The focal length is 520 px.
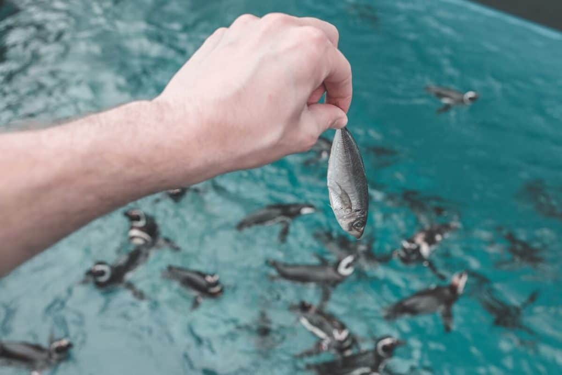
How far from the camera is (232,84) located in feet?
6.02

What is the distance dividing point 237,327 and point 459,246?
267 cm

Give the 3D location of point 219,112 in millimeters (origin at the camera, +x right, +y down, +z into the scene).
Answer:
(-215, -262, 1808)

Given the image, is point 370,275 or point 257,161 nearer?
point 257,161

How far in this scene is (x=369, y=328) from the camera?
17.0 feet

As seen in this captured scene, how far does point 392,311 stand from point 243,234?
185 cm

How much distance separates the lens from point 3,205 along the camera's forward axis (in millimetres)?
1573

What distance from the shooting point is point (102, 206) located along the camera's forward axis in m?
1.80

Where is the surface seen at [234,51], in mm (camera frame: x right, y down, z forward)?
(-177, -512, 1953)

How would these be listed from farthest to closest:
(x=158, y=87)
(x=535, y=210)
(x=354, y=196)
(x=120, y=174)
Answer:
1. (x=158, y=87)
2. (x=535, y=210)
3. (x=354, y=196)
4. (x=120, y=174)

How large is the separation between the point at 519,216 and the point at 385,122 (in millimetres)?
2190

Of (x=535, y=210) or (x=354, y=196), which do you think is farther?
(x=535, y=210)

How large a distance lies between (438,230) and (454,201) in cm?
70

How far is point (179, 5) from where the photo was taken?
31.2ft

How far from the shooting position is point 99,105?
7.29m

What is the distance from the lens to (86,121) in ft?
5.96

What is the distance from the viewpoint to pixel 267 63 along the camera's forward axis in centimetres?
186

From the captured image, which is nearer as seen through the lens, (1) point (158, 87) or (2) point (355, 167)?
(2) point (355, 167)

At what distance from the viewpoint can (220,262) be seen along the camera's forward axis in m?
5.71

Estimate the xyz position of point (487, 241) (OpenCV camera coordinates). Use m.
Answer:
(2.37, 0.63, 5.98)

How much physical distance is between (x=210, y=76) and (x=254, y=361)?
3597 mm

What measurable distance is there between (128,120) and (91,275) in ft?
13.2

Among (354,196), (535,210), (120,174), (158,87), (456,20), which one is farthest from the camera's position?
(456,20)
